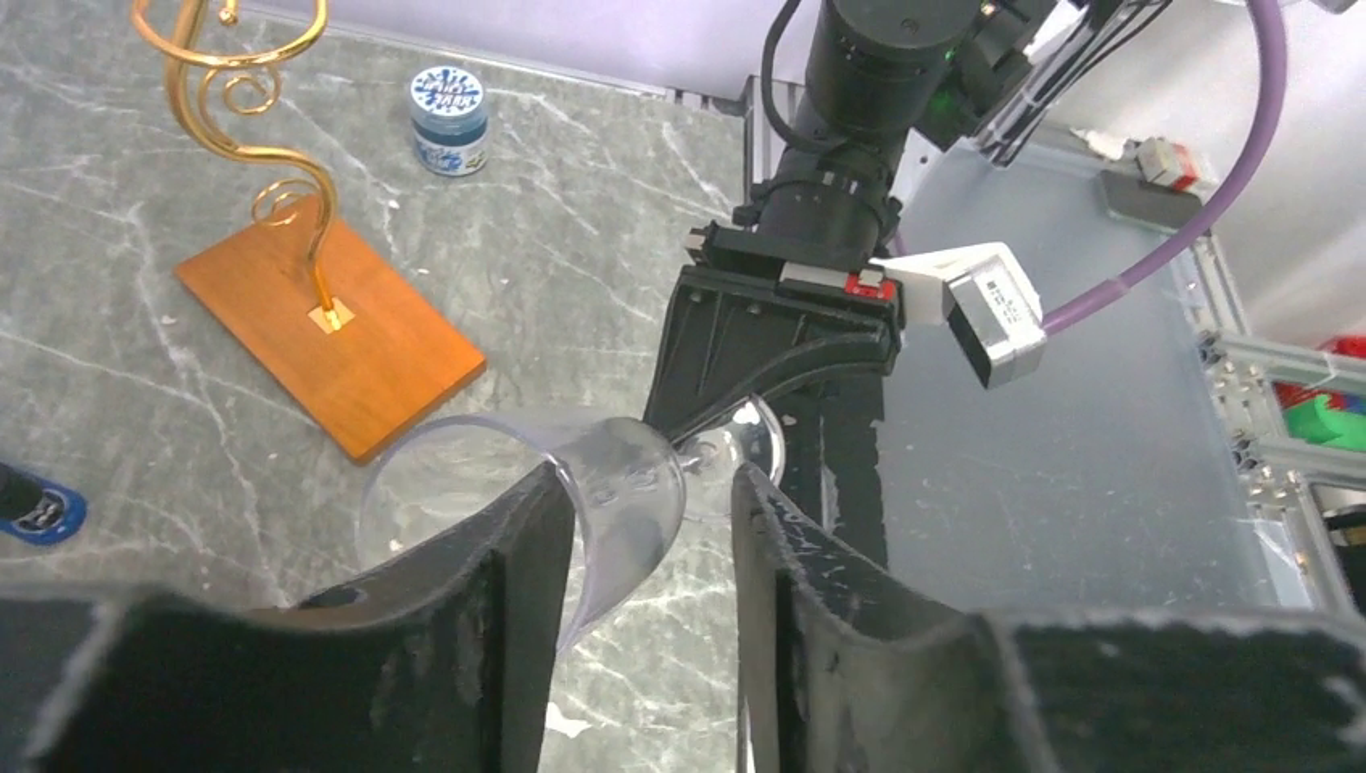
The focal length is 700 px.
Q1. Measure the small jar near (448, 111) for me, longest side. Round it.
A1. 9 cm

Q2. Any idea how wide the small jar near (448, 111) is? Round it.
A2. 6 cm

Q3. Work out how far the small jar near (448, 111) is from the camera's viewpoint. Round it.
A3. 58 cm

